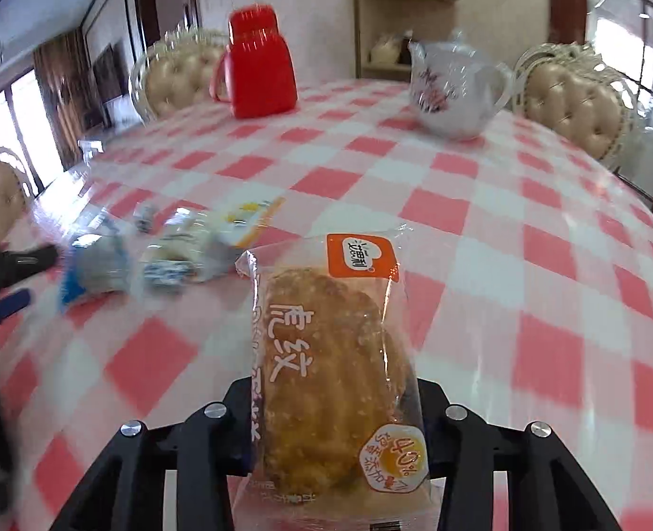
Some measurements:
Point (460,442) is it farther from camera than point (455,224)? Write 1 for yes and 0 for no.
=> 0
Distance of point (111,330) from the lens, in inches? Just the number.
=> 6.5
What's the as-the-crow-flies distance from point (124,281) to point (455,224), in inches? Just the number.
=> 10.5
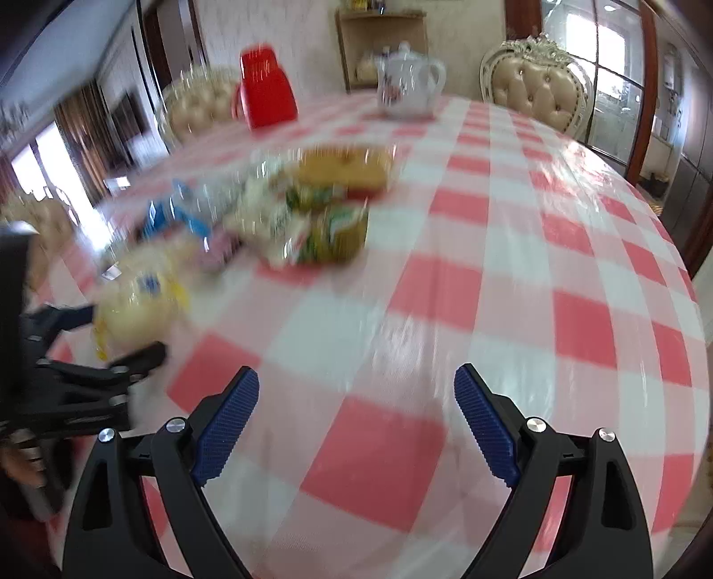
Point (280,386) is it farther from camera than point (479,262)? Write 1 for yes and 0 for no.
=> 0
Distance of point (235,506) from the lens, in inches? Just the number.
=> 3.8
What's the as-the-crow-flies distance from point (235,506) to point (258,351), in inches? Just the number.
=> 3.7
